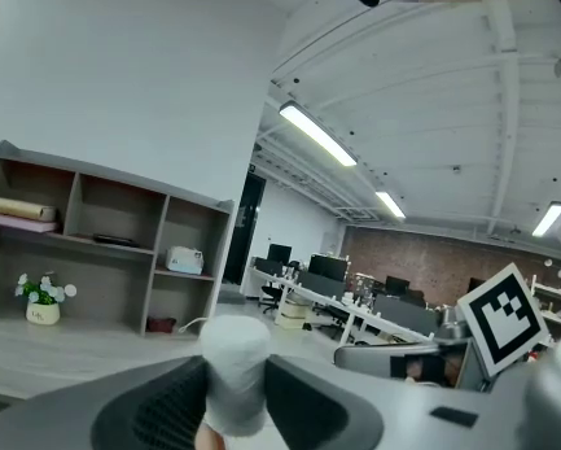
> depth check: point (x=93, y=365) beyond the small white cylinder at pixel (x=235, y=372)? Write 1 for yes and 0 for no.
1
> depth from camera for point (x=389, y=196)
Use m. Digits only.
3.204
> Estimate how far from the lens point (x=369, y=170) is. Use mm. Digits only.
3305
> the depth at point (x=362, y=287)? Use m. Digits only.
2.481
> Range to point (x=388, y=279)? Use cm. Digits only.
443.5
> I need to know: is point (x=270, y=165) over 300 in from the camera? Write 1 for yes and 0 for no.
0
